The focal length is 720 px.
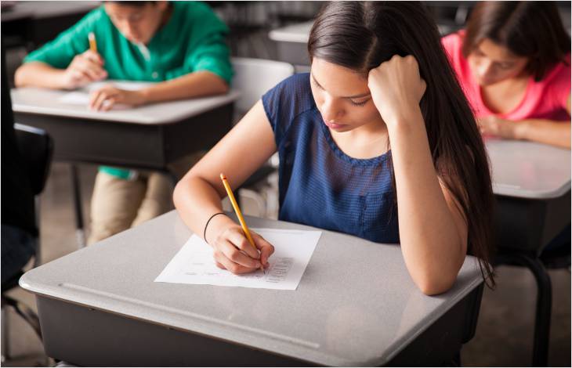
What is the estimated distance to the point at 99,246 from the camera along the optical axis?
1321 millimetres

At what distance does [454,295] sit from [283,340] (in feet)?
1.06

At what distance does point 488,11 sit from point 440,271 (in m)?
1.10

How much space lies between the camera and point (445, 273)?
1.15m

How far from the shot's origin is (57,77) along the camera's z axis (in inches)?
99.7

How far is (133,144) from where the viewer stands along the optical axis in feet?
7.41

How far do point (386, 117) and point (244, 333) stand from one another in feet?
1.46

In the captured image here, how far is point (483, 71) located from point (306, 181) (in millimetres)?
823

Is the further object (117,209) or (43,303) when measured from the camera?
(117,209)

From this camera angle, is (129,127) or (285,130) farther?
(129,127)

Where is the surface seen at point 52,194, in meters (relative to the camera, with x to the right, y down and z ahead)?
(-1.21, 0.05, 3.70)

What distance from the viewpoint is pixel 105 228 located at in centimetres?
236

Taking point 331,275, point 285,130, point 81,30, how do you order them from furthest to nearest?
point 81,30, point 285,130, point 331,275

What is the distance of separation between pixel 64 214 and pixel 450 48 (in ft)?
6.70

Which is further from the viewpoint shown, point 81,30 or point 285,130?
point 81,30

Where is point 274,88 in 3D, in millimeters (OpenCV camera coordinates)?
(-24, -205, 1544)

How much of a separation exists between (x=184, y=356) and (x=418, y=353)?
0.35m

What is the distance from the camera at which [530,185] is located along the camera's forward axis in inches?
66.0

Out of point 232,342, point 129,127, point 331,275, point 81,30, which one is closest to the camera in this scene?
point 232,342

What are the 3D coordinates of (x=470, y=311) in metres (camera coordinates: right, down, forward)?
(0.32, 0.22, 1.23)

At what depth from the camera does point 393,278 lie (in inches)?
47.1

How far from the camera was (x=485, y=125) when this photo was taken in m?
2.07

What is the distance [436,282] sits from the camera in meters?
1.13
